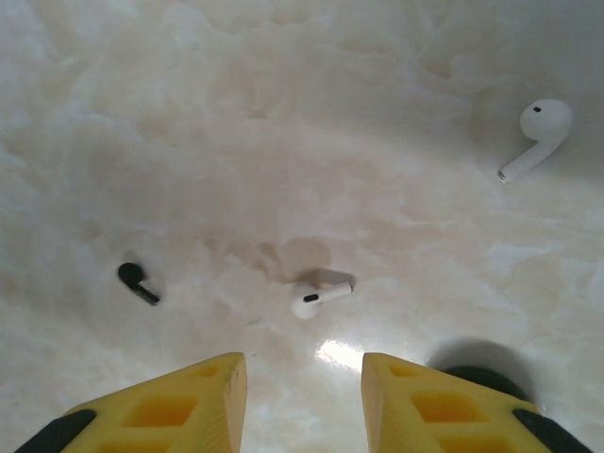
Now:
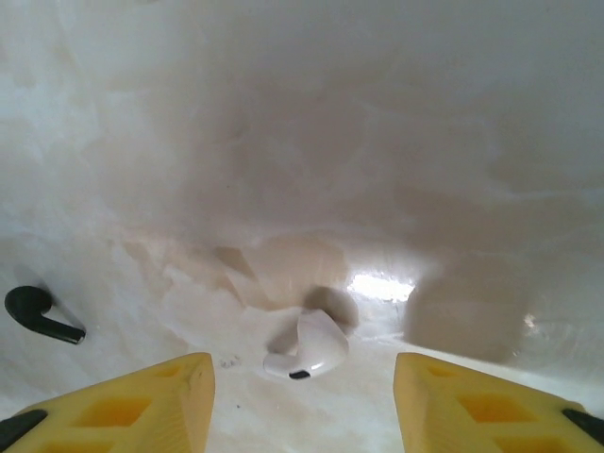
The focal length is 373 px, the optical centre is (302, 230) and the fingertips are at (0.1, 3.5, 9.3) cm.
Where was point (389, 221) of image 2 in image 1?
[355, 232]
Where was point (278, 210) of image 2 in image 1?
[299, 224]
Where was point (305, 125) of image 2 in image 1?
[317, 182]
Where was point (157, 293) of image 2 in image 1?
[217, 272]
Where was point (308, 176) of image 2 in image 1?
[316, 206]
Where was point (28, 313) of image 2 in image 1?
[131, 279]
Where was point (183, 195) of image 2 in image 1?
[247, 212]
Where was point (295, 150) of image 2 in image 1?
[311, 193]
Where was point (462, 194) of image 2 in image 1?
[390, 221]
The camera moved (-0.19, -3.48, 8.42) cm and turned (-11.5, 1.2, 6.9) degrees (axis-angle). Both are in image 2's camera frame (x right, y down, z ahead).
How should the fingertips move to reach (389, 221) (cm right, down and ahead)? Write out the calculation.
Same point in image 1: (355, 232)
Lens distortion: small
Without the rotation = (355, 232) rotated by (11.5, -1.2, -6.9) degrees = (343, 150)
Parallax in y = 150 - 221 = -71 px
Pixels from centre = 150 - 230 = -80 px
Depth = (focal length × move down - pixels from centre × move ahead) / parallax = (373 × (-3.48) - (-80) × 8.42) / (-71) = (-1298.04 - (-673.6)) / (-71) = -624.44 / (-71) = 8.8 cm
Right of the camera = (x - centre x) × depth / focal length = (389 - 302) × 8.8 / 373 = 2.1 cm
Down from the camera = (y - centre y) × depth / focal length = (221 - 230) × 8.8 / 373 = -0.2 cm
Offset = (right, down, depth) - fingertips = (2.1, -0.2, 8.8) - (0.1, 3.5, 9.3) = (2.0, -3.7, -0.5) cm
If I closed now, would that point be between the fingertips? no
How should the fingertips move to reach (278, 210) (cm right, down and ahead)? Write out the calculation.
Same point in image 1: (299, 224)
Lens distortion: small
Without the rotation = (299, 224) rotated by (11.5, -1.2, -6.9) degrees = (286, 149)
Parallax in y = 149 - 210 = -61 px
Pixels from centre = 149 - 230 = -81 px
Depth = (focal length × move down - pixels from centre × move ahead) / parallax = (373 × (-3.48) - (-81) × 8.42) / (-61) = (-1298.04 - (-682.02)) / (-61) = -616.02 / (-61) = 10.1 cm
Right of the camera = (x - centre x) × depth / focal length = (278 - 302) × 10.1 / 373 = -0.6 cm
Down from the camera = (y - centre y) × depth / focal length = (210 - 230) × 10.1 / 373 = -0.5 cm
Offset = (right, down, depth) - fingertips = (-0.6, -0.5, 10.1) - (0.1, 3.5, 9.3) = (-0.7, -4.0, 0.8) cm
If I closed now, would that point be between the fingertips? no
